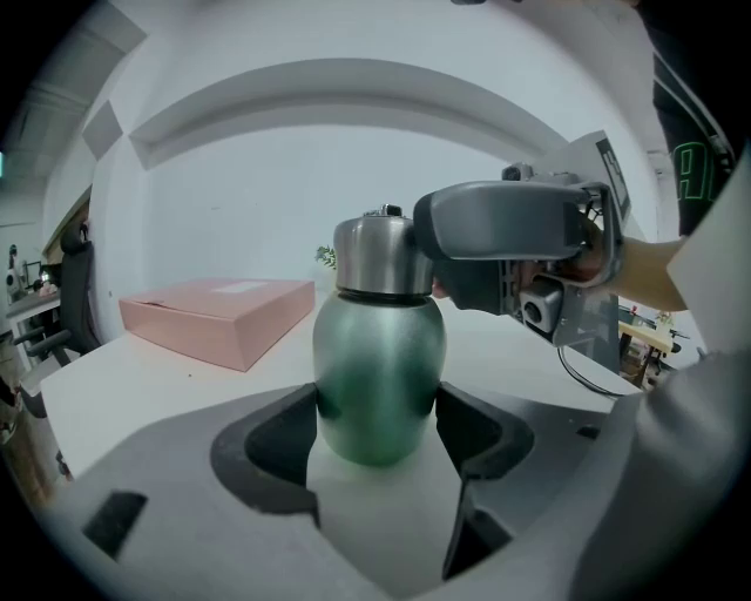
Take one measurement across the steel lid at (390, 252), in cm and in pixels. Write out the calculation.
True size ≈ 3.4 cm
Edge pixels: (335, 252), (421, 252)
Size in the image = 421 - 335 = 86 px
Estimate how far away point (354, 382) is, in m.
0.07
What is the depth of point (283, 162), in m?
0.45
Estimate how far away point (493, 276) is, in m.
0.13
